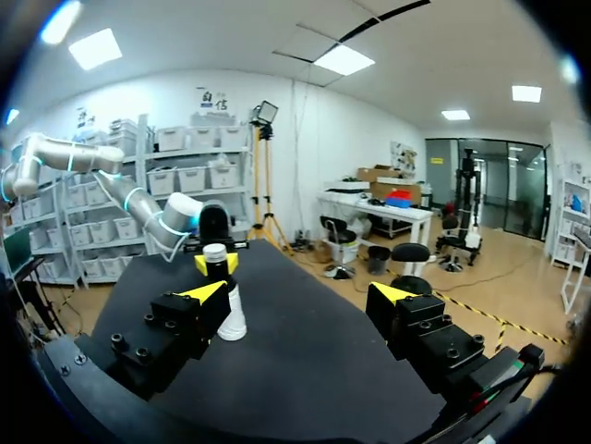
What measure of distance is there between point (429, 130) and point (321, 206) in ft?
14.493

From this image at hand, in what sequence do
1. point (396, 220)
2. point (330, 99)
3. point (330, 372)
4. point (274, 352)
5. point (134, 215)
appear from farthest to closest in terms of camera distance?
point (396, 220), point (330, 99), point (134, 215), point (274, 352), point (330, 372)

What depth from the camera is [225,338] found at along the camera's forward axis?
0.319 m

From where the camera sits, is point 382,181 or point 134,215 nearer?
point 134,215

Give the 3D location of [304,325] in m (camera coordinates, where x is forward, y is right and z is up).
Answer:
(0.381, 0.009, -0.232)

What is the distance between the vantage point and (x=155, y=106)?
165.0 centimetres

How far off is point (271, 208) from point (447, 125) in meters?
4.828

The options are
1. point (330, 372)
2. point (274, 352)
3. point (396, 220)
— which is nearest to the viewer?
point (330, 372)

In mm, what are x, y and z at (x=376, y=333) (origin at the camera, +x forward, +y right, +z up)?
(332, 159, -239)

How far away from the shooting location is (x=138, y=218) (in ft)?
1.449

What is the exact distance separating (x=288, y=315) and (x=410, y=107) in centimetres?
435.9

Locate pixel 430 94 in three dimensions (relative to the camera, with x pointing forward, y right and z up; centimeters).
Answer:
(229.0, 226.9, 214.3)

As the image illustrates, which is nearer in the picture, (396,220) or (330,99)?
(330,99)

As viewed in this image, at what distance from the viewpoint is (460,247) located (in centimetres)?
184.9

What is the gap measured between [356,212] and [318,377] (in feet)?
10.195

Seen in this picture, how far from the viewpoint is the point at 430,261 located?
2.155m

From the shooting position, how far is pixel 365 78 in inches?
89.15

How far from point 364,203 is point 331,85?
2095 mm

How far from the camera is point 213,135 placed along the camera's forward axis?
1.730 m

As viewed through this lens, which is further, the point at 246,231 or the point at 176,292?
the point at 246,231

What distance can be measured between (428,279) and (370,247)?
0.798m

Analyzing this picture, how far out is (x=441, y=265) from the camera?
199.6cm

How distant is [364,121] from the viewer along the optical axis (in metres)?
3.214
